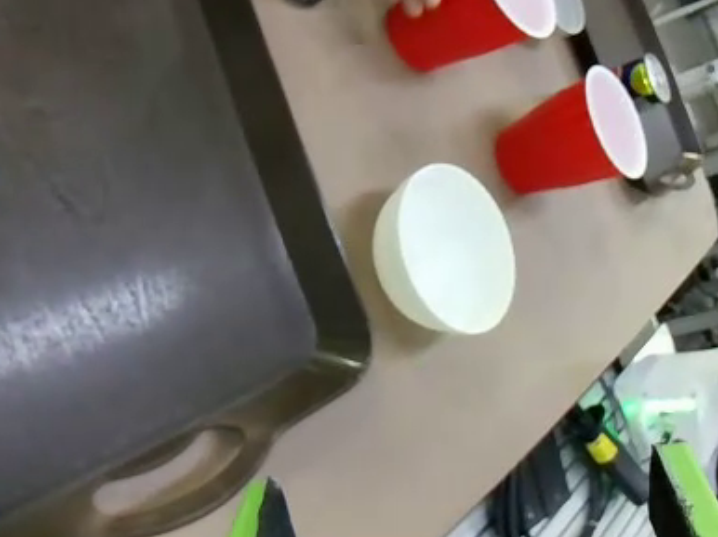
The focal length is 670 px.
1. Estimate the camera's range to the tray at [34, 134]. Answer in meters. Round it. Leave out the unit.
0.30
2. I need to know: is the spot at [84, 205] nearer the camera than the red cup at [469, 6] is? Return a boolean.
True
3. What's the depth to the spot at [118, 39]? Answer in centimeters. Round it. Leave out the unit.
34
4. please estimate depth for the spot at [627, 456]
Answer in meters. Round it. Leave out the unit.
0.82
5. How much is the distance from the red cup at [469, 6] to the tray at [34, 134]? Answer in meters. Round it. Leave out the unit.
0.30
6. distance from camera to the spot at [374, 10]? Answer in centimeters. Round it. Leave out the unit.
50
